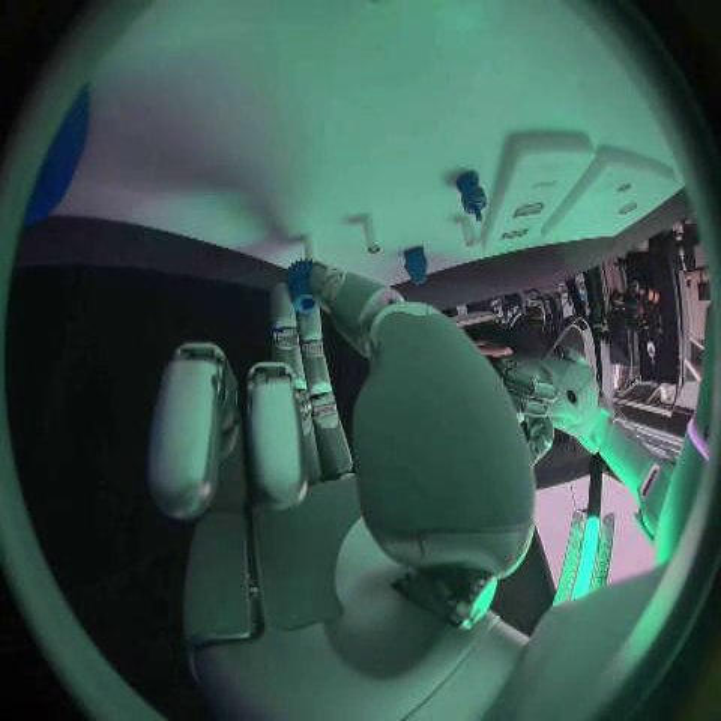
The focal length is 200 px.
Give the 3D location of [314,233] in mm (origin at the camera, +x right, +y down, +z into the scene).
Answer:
(-26, -66, 120)

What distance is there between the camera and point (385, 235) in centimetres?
13.8

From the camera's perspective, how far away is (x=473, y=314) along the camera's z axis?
1315 mm

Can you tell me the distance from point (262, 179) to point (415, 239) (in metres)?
0.122

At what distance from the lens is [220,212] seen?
77 mm

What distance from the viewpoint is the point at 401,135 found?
62 mm

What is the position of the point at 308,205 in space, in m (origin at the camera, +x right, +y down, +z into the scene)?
(-0.024, -0.066, 0.094)

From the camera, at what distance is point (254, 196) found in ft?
0.252

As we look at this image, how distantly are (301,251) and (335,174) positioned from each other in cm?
6.6

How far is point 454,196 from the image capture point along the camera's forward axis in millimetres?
100

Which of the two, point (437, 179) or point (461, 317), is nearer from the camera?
point (437, 179)

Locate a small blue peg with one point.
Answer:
(301, 284)

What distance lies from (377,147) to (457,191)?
6.0 cm

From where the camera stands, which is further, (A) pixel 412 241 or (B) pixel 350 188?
(A) pixel 412 241

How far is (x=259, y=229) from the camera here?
10.0 cm

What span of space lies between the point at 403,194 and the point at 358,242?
0.170 feet

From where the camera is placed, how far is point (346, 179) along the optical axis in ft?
0.270
